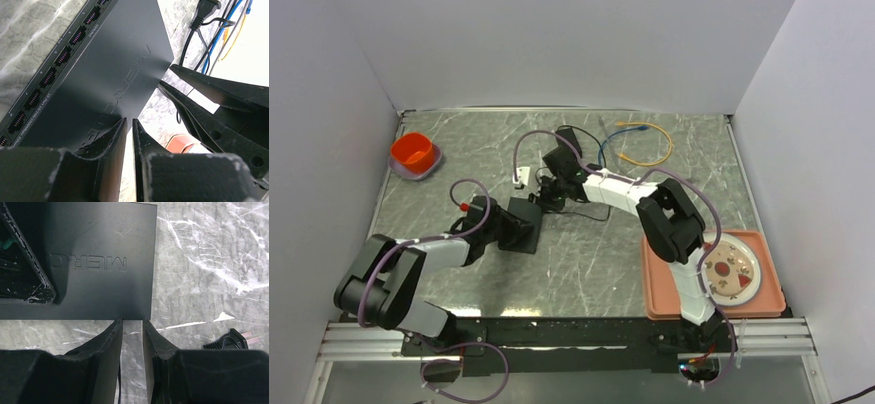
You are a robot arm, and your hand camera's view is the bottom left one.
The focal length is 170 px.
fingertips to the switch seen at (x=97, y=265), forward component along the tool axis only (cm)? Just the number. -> 3.0
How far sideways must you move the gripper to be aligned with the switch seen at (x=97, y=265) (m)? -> 0.029 to the left
